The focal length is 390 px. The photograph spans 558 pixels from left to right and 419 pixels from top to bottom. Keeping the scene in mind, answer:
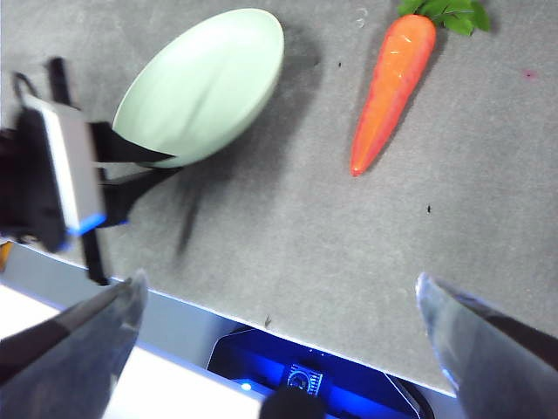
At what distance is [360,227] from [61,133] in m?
0.223

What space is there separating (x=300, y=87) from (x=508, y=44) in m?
0.181

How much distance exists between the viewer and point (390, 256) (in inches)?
12.31

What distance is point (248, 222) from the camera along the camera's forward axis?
365mm

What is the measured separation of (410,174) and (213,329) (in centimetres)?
94.2

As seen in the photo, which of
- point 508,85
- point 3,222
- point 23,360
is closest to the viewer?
point 23,360

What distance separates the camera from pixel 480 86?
0.323 m

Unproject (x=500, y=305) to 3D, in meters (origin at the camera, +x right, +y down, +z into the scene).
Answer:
(0.150, 0.069, 0.277)

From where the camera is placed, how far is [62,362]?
87 millimetres

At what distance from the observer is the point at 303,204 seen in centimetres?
35.1

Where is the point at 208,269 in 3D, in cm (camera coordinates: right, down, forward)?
(-7.2, 5.7, 36.6)

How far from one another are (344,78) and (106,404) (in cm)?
33.3

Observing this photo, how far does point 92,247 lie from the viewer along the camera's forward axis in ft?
0.946

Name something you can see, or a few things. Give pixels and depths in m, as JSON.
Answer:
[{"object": "carrot", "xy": [392, 86], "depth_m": 0.319}, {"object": "plate", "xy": [205, 83], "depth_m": 0.410}]

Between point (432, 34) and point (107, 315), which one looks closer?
point (107, 315)

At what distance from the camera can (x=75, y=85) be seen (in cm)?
50.2

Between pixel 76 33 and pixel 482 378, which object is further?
pixel 76 33

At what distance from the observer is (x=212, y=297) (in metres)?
0.357
